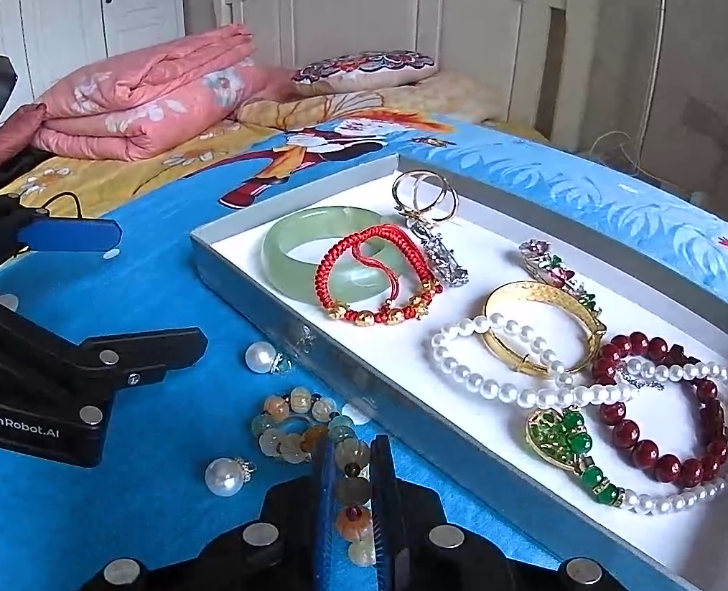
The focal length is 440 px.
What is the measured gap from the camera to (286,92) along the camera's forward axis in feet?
3.821

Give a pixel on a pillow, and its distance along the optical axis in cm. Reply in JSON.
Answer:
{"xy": [367, 66], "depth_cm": 97.0}

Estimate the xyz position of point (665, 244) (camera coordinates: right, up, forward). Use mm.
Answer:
(244, 48, 299)

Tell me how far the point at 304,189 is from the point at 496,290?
13.3 cm

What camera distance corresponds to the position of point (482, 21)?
1.022 meters

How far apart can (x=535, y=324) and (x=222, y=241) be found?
0.174 meters

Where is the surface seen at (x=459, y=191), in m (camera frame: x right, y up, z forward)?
(0.066, 0.072, 0.296)

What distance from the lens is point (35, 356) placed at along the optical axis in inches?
4.48

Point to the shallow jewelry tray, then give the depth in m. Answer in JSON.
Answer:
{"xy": [489, 464], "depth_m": 0.122}

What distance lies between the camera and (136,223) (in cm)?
30.8

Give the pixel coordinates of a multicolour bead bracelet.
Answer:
(318, 429)

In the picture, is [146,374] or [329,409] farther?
[329,409]

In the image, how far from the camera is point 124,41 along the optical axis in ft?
5.562

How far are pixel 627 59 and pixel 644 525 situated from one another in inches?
44.73

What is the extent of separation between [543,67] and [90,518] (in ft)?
4.069

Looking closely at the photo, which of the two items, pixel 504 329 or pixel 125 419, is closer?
pixel 125 419

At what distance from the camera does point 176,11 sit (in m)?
1.816

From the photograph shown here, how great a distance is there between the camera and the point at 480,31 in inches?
41.00

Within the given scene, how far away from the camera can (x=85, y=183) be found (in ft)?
2.858

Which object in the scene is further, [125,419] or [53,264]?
[53,264]
